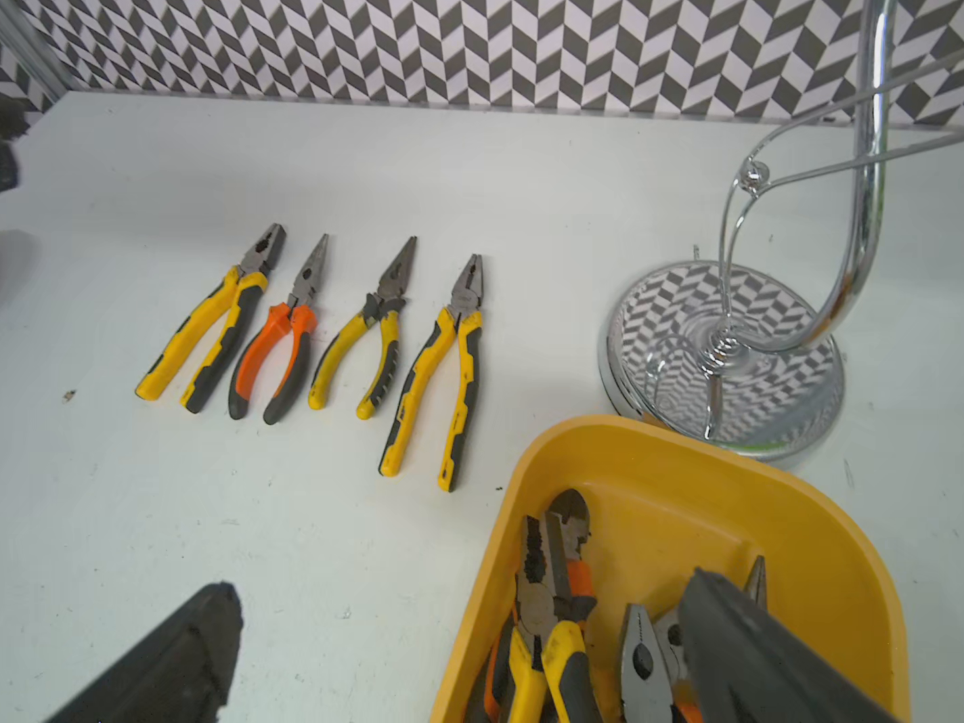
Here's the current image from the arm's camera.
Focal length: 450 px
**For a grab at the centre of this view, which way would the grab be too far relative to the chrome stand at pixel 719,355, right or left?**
left

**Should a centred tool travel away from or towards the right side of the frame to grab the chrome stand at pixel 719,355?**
towards

